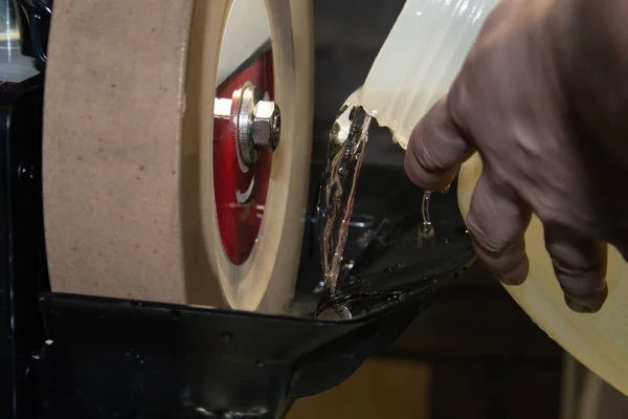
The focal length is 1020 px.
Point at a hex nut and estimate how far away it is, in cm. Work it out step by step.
Location: (266, 125)
Edges: (266, 101), (267, 146)
Size in pixels = sqrt((267 - 266)^2 + (146 - 101)^2) = 45 px
Actual size ≈ 1.9 cm
Depth = focal length * actual size / size in pixels = 1020 * 1.9 / 45 = 43.1 cm
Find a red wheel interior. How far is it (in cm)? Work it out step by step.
Location: (230, 174)
Edges: (234, 262), (258, 57)
Size in pixels = sqrt((258 - 234)^2 + (262 - 57)^2) = 206 px
Actual size ≈ 9.0 cm
Depth = focal length * actual size / size in pixels = 1020 * 9.0 / 206 = 44.6 cm
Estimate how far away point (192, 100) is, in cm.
34.9
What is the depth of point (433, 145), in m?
0.349
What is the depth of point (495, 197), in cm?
33.7
